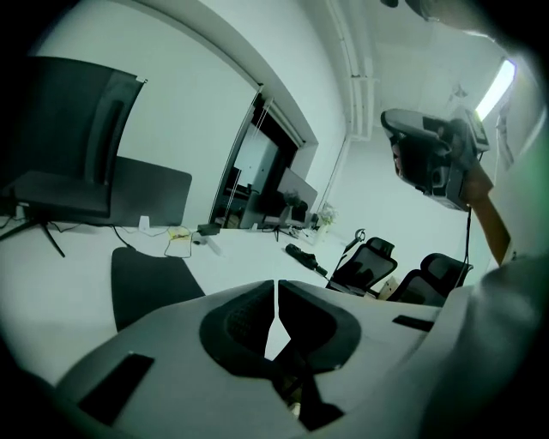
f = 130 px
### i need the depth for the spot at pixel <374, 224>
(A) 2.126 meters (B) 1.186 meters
A

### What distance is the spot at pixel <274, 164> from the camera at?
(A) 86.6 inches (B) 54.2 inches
B

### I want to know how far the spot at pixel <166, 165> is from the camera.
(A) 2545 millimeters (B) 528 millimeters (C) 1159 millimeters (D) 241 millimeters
B

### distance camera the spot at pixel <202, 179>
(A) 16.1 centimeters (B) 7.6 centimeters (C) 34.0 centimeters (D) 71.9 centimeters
D

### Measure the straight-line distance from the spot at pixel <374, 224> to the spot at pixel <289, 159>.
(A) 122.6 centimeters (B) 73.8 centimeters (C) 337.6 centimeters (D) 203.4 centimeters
D

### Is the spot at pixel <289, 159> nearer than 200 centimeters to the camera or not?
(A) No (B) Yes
B

